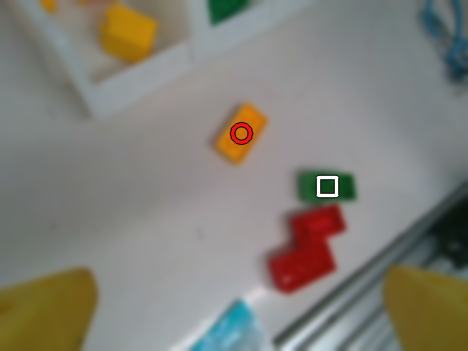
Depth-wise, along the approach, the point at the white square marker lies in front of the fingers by 209 mm.
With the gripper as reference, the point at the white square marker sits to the right.
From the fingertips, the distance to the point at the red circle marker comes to 223 mm.
